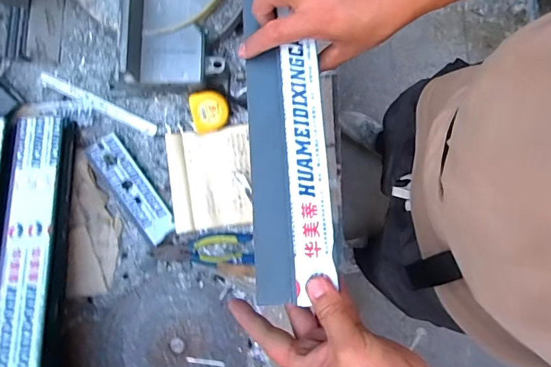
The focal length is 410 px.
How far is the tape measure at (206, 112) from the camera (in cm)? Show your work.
Opposite edges: (209, 89), (209, 133)
Actual span ≈ 7.9 cm
Span in pixels = 133 - 89 = 44 px
Distance = focal length × actual span / span in pixels = 410 × 7.9 / 44 = 73.6 cm
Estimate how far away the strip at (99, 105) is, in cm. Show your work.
Opposite edges: (39, 76), (156, 132)
Actual span ≈ 24.4 cm
Span in pixels = √((156 - 39)² + (132 - 76)²) = 130 px
Distance = focal length × actual span / span in pixels = 410 × 24.4 / 130 = 77.0 cm
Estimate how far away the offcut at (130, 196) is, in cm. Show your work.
Opposite edges: (96, 140), (167, 238)
Actual span ≈ 21.6 cm
Span in pixels = √((167 - 96)² + (238 - 140)²) = 121 px
Distance = focal length × actual span / span in pixels = 410 × 21.6 / 121 = 73.2 cm
